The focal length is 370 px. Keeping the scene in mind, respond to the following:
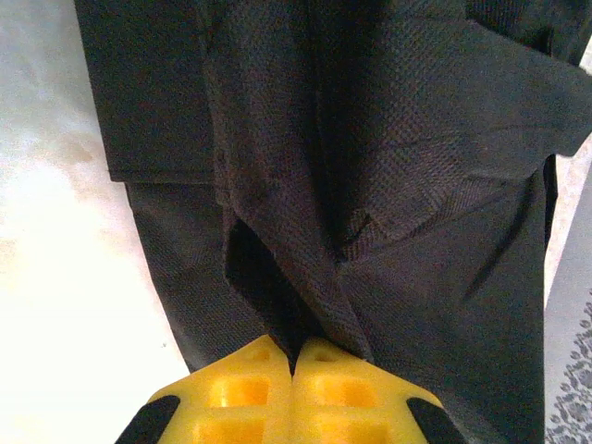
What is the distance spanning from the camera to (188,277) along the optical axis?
15.5 centimetres

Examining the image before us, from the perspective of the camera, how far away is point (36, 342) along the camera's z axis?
0.539ft

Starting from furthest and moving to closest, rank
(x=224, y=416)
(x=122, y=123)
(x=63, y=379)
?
(x=63, y=379), (x=122, y=123), (x=224, y=416)

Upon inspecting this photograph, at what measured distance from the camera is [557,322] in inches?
26.75

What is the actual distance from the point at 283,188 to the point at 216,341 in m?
0.100

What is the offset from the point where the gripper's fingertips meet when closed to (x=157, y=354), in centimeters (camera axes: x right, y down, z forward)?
(-7.5, 3.8, 10.8)

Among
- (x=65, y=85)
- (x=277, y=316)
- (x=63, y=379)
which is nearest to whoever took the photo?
(x=277, y=316)

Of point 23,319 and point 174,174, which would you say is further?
point 23,319

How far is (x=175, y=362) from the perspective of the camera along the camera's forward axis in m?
0.209

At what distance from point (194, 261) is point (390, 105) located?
3.90 inches

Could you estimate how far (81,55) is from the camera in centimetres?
15.5

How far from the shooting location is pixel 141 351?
0.196 meters

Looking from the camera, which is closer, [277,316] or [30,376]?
[277,316]

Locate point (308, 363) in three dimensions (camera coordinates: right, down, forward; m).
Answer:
(0.004, 0.029, 0.076)

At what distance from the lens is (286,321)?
0.288 ft

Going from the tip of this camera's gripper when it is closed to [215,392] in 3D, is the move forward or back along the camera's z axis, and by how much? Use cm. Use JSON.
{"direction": "back", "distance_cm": 2.5}

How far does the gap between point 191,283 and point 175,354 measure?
7.7 centimetres

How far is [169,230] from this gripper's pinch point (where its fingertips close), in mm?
83

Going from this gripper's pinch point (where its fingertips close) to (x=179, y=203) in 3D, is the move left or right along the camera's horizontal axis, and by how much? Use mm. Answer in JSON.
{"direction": "left", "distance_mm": 44}

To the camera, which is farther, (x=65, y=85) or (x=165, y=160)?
(x=65, y=85)

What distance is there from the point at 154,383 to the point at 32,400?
5.7cm

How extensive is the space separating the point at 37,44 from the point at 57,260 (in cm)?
9.1

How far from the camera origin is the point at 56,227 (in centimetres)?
16.1

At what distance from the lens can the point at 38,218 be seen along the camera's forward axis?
156 millimetres

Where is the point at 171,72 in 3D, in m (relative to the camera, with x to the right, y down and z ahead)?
(-0.040, -0.051, 0.122)

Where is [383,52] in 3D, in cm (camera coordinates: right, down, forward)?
(2.3, -4.3, 9.0)

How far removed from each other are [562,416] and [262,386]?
810 millimetres
